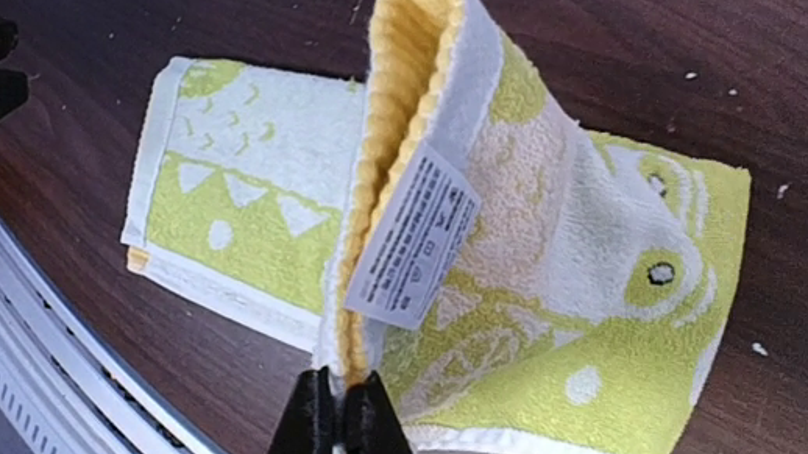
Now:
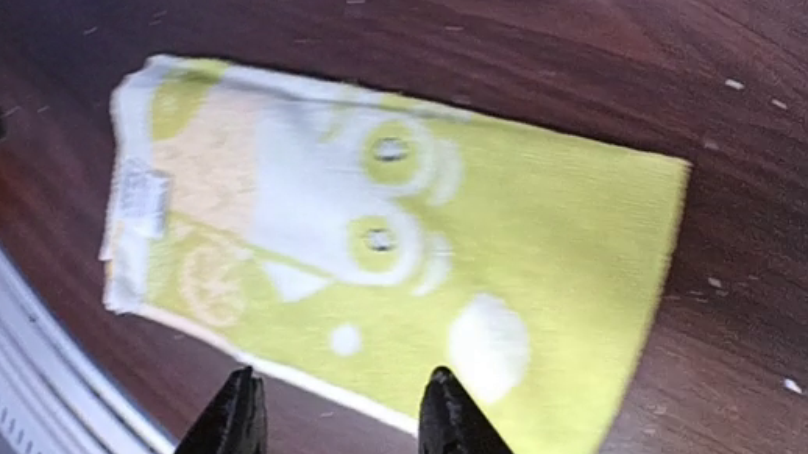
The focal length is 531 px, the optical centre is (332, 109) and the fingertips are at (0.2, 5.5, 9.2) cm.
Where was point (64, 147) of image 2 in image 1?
[84, 142]
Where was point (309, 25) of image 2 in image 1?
[315, 29]
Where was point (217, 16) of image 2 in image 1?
[232, 22]
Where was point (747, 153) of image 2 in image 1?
[703, 134]
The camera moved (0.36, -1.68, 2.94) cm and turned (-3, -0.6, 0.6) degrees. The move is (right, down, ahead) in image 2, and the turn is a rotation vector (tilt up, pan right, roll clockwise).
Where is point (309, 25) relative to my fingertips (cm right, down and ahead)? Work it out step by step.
Same point in image 1: (315, 29)
Lens distortion: small
Without the rotation = (315, 29) rotated by (3, 0.6, -0.6) degrees = (319, 0)
Parallax in y = 0 - 25 = -25 px
Pixels from centre = 0 - 109 = -109 px
Depth = (focal length * move down - pixels from centre * move ahead) / parallax = (531 * (-1.68) - (-109) * 2.94) / (-25) = (-892.08 - (-320.46)) / (-25) = -571.62 / (-25) = 22.9 cm
Right of the camera = (x - centre x) * depth / focal length = (309 - 332) * 22.9 / 531 = -1.0 cm
Down from the camera = (y - centre y) * depth / focal length = (25 - 109) * 22.9 / 531 = -3.6 cm
From the fingertips = (right, down, depth) - fingertips = (-1.0, -3.6, 22.9) - (0.2, 5.5, 9.2) = (-1.2, -9.1, 13.7) cm
Between the fingers? no
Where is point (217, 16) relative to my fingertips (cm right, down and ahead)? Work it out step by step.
Same point in image 1: (232, 22)
Lens distortion: small
Without the rotation = (232, 22) rotated by (3, 0.6, -0.6) degrees = (236, -6)
Parallax in y = -6 - 16 = -22 px
Pixels from centre = -6 - 109 = -115 px
Depth = (focal length * move down - pixels from centre * move ahead) / parallax = (531 * (-1.68) - (-115) * 2.94) / (-22) = (-892.08 - (-338.1)) / (-22) = -553.98 / (-22) = 25.2 cm
Right of the camera: about -5.6 cm
Down from the camera: about -4.5 cm
From the fingertips = (right, down, depth) - fingertips = (-5.6, -4.5, 25.2) - (0.2, 5.5, 9.2) = (-5.8, -10.0, 16.0) cm
Between the fingers? no
